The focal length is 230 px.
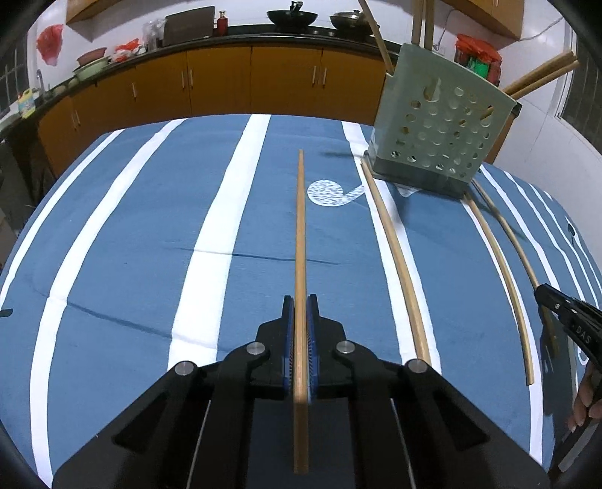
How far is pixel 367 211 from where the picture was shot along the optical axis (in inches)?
7.51

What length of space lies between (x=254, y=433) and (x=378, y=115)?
0.28 m

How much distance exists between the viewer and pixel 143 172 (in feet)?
0.65

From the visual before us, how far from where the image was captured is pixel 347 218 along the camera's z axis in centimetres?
18.3

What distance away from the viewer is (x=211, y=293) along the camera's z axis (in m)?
0.13

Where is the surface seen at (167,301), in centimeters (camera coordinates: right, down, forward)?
(-8.1, 3.5, 12.3)

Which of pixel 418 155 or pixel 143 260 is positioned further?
pixel 418 155

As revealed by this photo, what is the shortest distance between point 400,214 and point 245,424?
196 mm

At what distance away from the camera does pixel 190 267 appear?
0.14 metres

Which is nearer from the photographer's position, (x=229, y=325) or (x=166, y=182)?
(x=229, y=325)

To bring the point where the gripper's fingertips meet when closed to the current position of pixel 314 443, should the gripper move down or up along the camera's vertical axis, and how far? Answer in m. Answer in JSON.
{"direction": "down", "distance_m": 0.064}

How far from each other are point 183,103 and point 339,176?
140.1cm

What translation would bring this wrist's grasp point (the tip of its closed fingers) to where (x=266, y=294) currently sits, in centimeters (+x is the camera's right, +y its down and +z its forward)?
(-2.0, -0.5, 0.5)

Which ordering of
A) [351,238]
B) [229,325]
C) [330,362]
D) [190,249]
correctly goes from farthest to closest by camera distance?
1. [351,238]
2. [190,249]
3. [229,325]
4. [330,362]

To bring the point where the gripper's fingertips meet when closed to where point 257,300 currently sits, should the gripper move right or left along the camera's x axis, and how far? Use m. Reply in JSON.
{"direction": "left", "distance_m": 0.025}

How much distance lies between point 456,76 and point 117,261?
1.016 feet

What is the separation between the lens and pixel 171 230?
15.7 centimetres

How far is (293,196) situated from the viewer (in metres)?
0.19

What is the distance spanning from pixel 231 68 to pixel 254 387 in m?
1.41

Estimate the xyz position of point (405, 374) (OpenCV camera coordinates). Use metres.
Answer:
(0.034, 0.042, 0.061)

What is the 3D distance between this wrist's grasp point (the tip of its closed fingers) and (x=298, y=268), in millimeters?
24

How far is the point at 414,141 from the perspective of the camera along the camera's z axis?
0.19 meters

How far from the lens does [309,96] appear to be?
3.740 feet

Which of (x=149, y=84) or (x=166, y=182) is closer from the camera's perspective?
(x=166, y=182)

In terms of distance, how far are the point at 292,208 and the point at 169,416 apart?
0.16 m

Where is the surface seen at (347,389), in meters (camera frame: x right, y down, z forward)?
(0.015, 0.046, 0.062)

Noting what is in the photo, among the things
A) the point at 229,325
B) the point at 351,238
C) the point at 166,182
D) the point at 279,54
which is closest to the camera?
the point at 229,325
